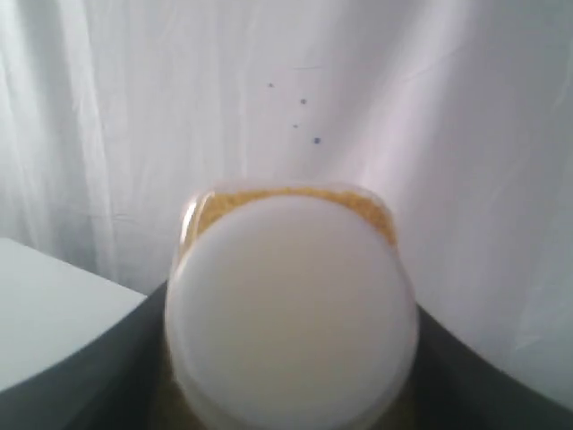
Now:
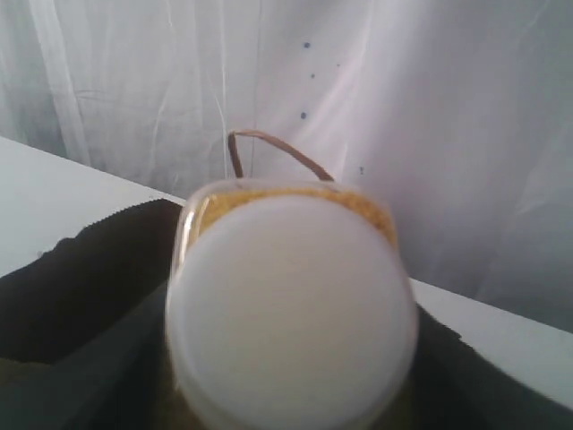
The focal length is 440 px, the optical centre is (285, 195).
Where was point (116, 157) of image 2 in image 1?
[143, 273]
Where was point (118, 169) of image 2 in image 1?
[143, 284]
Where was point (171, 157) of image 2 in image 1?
hidden
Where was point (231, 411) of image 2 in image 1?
on the gripper
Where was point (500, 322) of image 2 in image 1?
out of view
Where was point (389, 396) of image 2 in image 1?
on the gripper
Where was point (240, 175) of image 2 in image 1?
hidden
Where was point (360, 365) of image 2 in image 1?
on the gripper
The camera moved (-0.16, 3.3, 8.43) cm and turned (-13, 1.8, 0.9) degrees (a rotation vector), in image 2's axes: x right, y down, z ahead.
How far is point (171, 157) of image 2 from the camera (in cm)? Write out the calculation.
Match in image 1: hidden, so can't triangulate
Depth ~ 86.4 cm
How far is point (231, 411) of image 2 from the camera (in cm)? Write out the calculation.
Match in image 1: it moves with the camera, so can't triangulate
Depth ~ 5.9 cm
